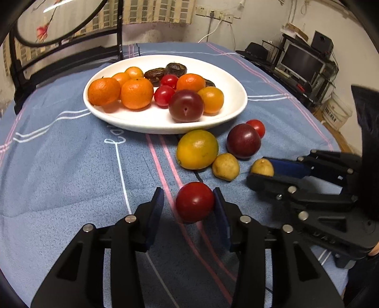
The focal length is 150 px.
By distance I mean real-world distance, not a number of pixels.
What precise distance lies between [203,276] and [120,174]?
0.12m

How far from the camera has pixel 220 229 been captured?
8.5 cm

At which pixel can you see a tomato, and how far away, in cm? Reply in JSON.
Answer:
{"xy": [194, 201], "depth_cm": 10.0}

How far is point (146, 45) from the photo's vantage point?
42.4 centimetres

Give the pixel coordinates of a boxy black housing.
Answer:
(368, 151)

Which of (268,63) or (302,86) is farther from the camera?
(268,63)

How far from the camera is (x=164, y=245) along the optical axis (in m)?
0.10

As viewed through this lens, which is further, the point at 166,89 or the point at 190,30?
the point at 190,30

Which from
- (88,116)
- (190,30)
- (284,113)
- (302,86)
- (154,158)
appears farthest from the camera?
(190,30)

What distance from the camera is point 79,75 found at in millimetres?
259

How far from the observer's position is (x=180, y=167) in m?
0.15

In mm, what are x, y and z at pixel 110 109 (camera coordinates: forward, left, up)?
(169, 102, 62)

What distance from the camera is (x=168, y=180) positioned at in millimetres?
135

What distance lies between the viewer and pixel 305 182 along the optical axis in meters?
0.15

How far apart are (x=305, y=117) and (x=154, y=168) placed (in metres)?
0.35

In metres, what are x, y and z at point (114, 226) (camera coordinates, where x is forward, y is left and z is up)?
(0.067, 0.041, -0.039)

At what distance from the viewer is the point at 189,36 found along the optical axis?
833 mm

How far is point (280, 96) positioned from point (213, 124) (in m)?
0.28

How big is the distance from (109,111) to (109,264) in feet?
0.57
